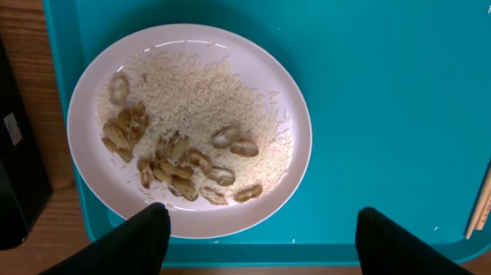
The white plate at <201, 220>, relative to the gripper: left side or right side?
left
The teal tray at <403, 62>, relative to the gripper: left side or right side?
right
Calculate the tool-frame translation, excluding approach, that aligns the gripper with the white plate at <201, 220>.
You'd move 6 cm left and 13 cm down.
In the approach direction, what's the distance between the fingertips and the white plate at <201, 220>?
The white plate at <201, 220> is 13 cm ahead.
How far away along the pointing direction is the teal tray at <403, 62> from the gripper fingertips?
Approximately 16 cm.
